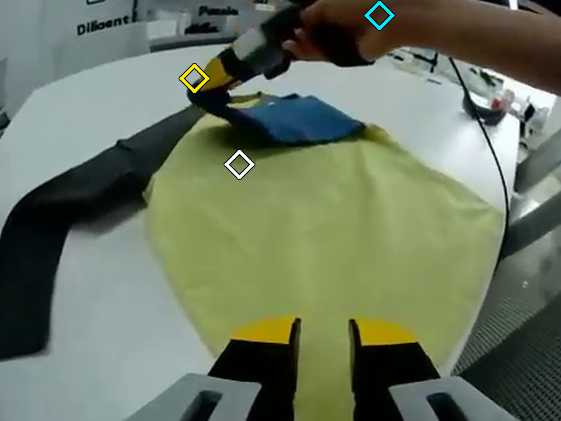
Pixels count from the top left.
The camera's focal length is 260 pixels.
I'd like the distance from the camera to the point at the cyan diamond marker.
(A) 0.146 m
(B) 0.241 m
(A) 0.146 m
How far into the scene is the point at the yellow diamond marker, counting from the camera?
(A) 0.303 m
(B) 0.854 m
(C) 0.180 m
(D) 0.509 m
(D) 0.509 m
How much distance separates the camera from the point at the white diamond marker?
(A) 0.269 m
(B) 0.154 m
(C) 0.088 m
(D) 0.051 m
(A) 0.269 m
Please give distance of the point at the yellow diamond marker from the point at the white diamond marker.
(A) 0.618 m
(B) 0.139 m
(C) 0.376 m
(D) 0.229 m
(C) 0.376 m
